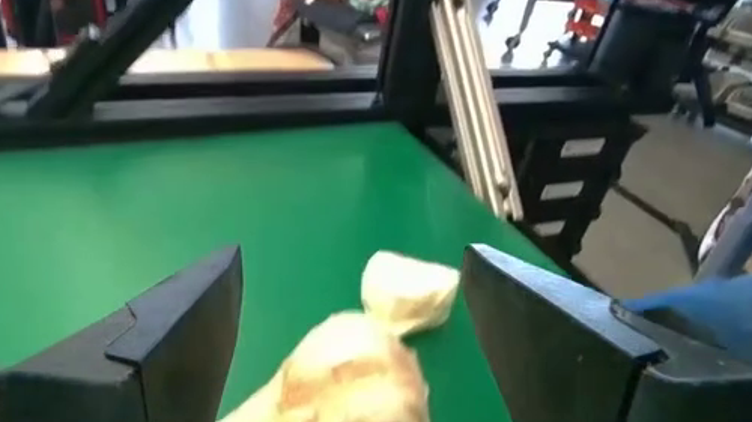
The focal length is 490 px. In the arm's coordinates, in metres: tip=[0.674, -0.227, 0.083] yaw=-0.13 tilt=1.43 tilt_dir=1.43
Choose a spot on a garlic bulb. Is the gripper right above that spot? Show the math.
Garlic bulb: at (337, 364)
Spot straight below the gripper: (342, 359)
Gap right in the picture ≈ -0.001 m
Gap up in the picture ≈ -0.001 m
Picture right, in the arm's axes = (cos(yaw), sin(yaw)) = (cos(-0.13), sin(-0.13)) = (0.992, -0.130)
Picture up, in the arm's axes = (-sin(yaw), cos(yaw)) = (0.130, 0.992)
Move = gap right × picture right + gap up × picture up = -0.001 × (0.992, -0.130) + (-0.001) × (0.130, 0.992) = (-0.001, -0.001) m
New position = tip + move = (0.674, -0.227) + (-0.001, -0.001) = (0.673, -0.228) m
Distance to move = √((-0.001)² + (-0.001)²) = 0.001 m
Lined up (within 0.02 m)? 0.001 < 0.02, so yes
